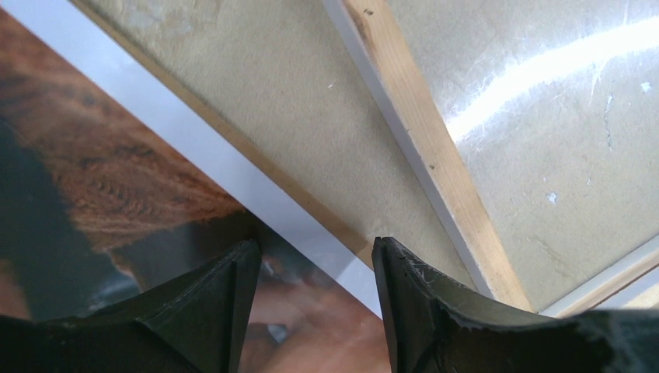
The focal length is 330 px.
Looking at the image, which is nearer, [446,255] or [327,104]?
[327,104]

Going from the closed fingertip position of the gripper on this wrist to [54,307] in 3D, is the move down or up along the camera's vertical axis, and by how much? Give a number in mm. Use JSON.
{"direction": "down", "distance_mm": 26}

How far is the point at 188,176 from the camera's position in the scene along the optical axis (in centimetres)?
13.6

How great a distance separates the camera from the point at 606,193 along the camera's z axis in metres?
0.185

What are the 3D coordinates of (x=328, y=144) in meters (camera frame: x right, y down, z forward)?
(-0.003, -0.020, 0.147)

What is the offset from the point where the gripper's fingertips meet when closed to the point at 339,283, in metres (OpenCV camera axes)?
(0.011, 0.021, 0.017)

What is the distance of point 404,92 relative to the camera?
13.9cm

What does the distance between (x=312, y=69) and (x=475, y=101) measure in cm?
7.7

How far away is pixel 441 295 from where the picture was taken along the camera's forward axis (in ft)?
0.270

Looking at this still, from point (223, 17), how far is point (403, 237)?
12.5 centimetres

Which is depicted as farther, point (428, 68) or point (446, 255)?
point (446, 255)

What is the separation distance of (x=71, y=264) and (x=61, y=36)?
8.9 centimetres

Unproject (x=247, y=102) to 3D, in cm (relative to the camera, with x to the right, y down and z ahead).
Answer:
(-3.5, -3.5, 13.5)

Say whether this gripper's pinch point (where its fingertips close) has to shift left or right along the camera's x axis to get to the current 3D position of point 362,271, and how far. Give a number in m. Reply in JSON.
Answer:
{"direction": "right", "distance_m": 0.022}

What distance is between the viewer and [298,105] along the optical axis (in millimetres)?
140

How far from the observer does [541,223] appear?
0.182 metres

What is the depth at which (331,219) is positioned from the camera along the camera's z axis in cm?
15.7

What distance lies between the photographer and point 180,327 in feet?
0.245

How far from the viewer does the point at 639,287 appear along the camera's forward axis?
19.0 cm

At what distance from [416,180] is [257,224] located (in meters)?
0.077

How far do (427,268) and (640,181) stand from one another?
0.554 ft

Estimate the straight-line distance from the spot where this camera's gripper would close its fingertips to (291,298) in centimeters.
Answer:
3.4

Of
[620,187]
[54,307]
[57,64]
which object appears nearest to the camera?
[57,64]

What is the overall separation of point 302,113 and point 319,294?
88 mm

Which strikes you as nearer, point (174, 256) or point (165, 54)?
point (165, 54)

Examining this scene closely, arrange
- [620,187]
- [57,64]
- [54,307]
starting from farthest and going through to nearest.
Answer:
[620,187]
[54,307]
[57,64]

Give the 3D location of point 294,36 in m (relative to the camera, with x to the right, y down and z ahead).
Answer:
(-0.016, -0.061, 0.132)
